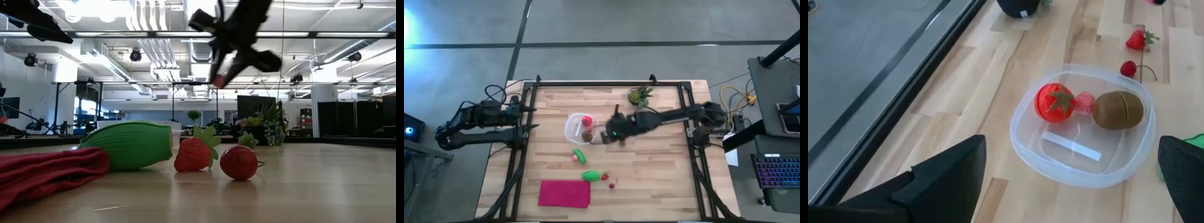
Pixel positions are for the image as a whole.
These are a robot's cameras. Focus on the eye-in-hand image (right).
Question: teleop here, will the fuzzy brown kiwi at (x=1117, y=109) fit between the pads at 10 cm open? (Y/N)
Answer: Y

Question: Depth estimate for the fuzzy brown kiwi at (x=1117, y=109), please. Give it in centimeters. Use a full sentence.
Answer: From where the picture was taken, the fuzzy brown kiwi at (x=1117, y=109) is about 36.6 cm away.

